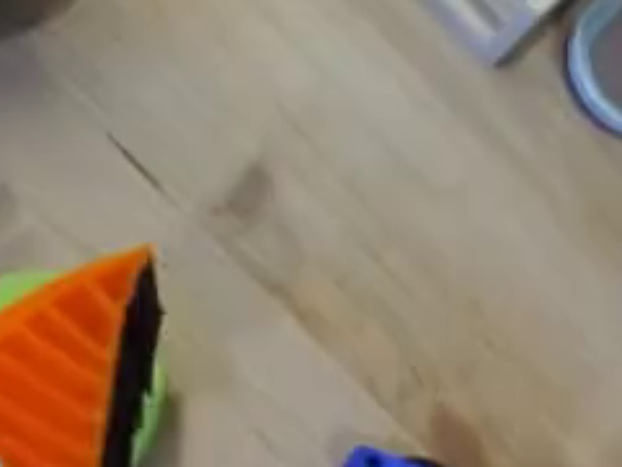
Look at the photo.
point (207,308) depth (from camera) (cm): 40
point (574,225) observed depth (cm): 45
point (396,101) depth from viewpoint (cm): 44
